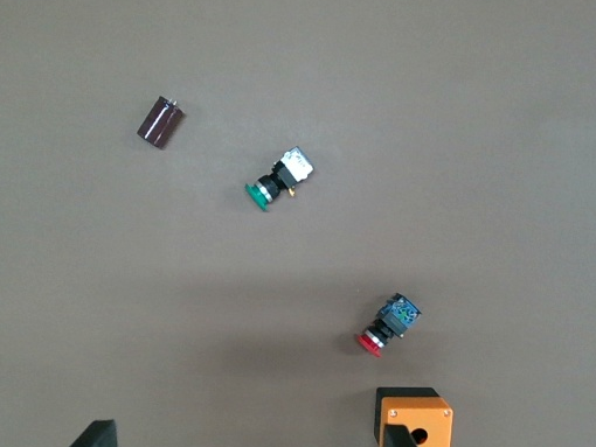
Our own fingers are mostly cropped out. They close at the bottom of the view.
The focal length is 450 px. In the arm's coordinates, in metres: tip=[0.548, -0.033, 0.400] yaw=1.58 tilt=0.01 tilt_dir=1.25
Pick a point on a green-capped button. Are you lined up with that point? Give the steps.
Green-capped button: pixel (279, 181)
Where the gripper would land: (268, 278)
Offset right in the image: about 0.016 m
Offset up in the image: about 0.117 m
Image right, in the arm's axes = (cos(yaw), sin(yaw)) = (cos(1.58), sin(1.58)) = (-0.009, 1.000)
Image up, in the arm's axes = (-sin(yaw), cos(yaw)) = (-1.000, -0.009)
Move = offset right * image right + offset up * image up = 0.016 * (-0.009, 1.000) + 0.117 * (-1.000, -0.009) = (-0.117, 0.015) m
Target = tip + move = (0.548, -0.033) + (-0.117, 0.015) = (0.431, -0.018) m
Length of the move = sqrt((-0.117)^2 + 0.015^2) = 0.118 m
Lined up (within 0.02 m)? 0.118 >= 0.02, so no
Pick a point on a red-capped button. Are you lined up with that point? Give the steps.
Red-capped button: pixel (388, 326)
Where the gripper would land: (268, 278)
Offset right in the image: about 0.144 m
Offset up in the image: about -0.056 m
Image right, in the arm's axes = (cos(yaw), sin(yaw)) = (cos(1.58), sin(1.58)) = (-0.009, 1.000)
Image up, in the arm's axes = (-sin(yaw), cos(yaw)) = (-1.000, -0.009)
Move = offset right * image right + offset up * image up = 0.144 * (-0.009, 1.000) + (-0.056) * (-1.000, -0.009) = (0.055, 0.145) m
Target = tip + move = (0.548, -0.033) + (0.055, 0.145) = (0.603, 0.112) m
Length of the move = sqrt(0.055^2 + 0.145^2) = 0.155 m
Lined up (within 0.02 m)? 0.155 >= 0.02, so no
